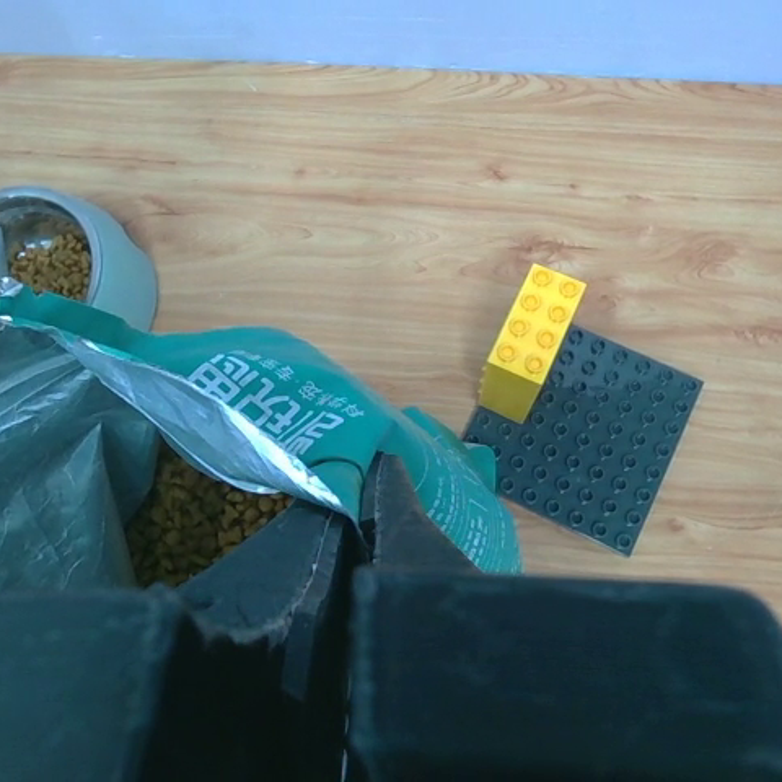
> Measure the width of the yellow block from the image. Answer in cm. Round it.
3 centimeters.
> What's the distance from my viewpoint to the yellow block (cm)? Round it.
38 centimeters.
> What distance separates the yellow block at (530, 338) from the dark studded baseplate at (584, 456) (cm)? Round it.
12 centimeters.
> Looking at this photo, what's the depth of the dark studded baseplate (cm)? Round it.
46 centimeters.
